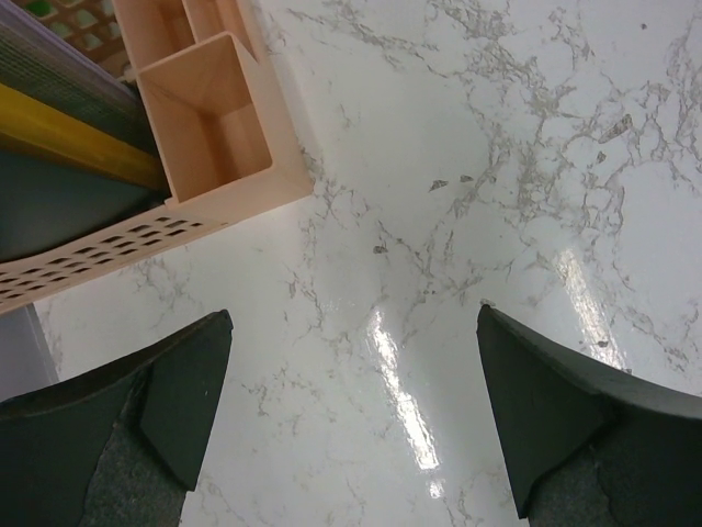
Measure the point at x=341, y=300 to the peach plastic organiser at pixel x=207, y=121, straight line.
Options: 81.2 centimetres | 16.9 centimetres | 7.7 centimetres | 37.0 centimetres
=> 16.9 centimetres
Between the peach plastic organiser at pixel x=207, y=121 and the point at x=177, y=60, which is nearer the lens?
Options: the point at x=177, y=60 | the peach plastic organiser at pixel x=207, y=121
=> the point at x=177, y=60
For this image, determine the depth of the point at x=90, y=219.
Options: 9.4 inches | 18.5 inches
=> 9.4 inches
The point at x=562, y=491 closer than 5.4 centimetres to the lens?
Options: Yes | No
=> No
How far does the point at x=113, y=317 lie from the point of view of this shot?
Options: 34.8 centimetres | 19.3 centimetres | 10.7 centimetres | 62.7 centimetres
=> 34.8 centimetres
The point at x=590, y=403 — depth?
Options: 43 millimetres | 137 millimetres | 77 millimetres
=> 77 millimetres
